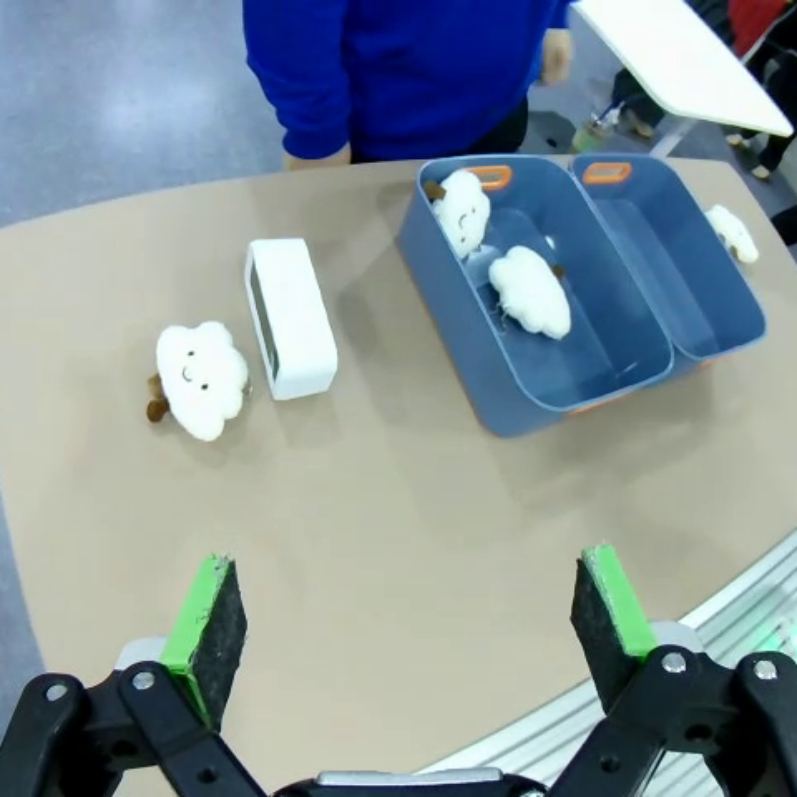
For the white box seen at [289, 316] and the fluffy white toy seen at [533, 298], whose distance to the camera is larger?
fluffy white toy
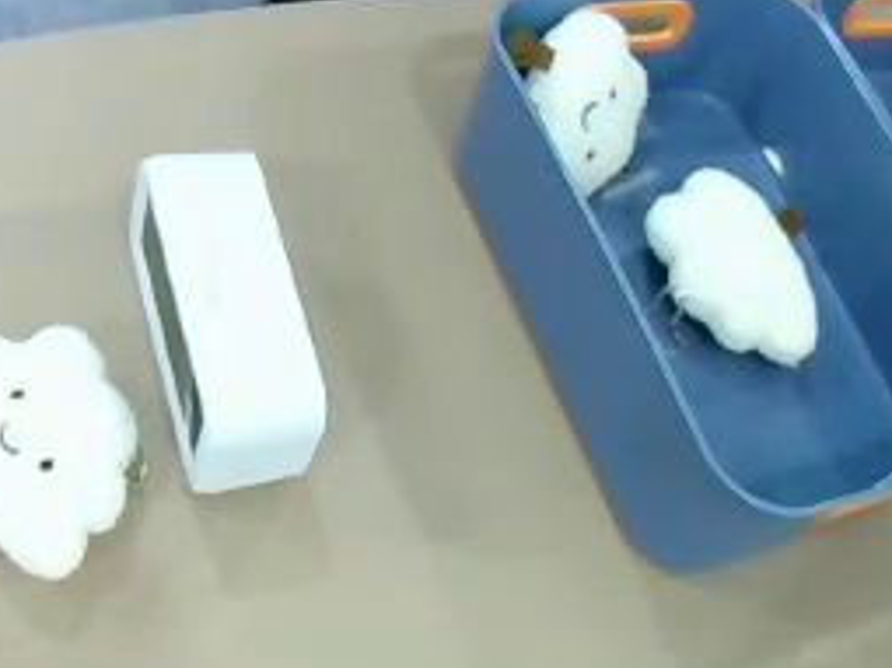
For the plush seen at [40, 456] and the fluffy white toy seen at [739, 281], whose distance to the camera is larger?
fluffy white toy
